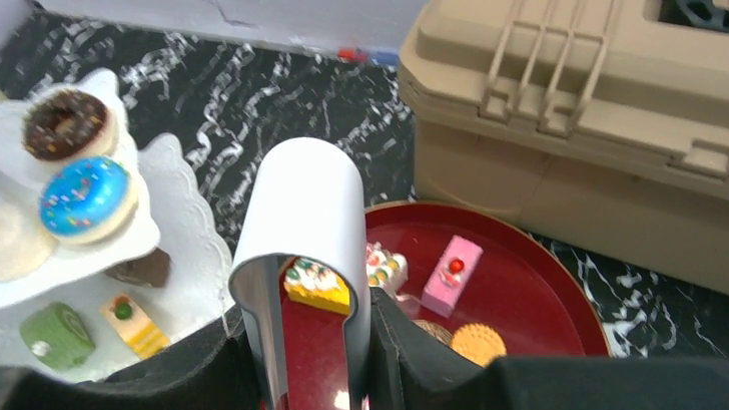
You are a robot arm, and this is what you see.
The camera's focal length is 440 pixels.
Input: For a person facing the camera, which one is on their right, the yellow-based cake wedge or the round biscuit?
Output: the yellow-based cake wedge
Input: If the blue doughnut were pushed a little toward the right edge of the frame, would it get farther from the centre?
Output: no
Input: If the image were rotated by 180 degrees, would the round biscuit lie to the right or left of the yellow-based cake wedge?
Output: left
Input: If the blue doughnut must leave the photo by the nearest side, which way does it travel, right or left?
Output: left
